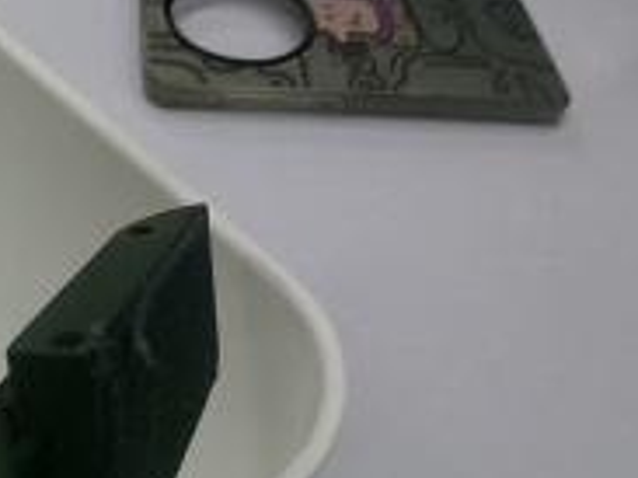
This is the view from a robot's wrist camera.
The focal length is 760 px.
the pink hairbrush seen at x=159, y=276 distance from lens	Pink hairbrush not found
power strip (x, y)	Not in frame
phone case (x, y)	x=350, y=33
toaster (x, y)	Not in frame
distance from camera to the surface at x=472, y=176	0.27 m
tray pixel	x=291, y=336
